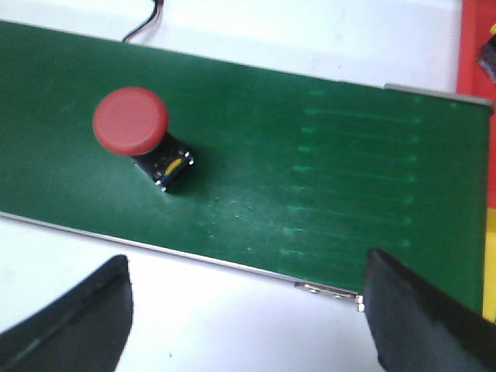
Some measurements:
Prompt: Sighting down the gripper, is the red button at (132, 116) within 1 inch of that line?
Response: No.

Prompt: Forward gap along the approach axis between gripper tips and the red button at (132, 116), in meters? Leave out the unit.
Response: 0.097

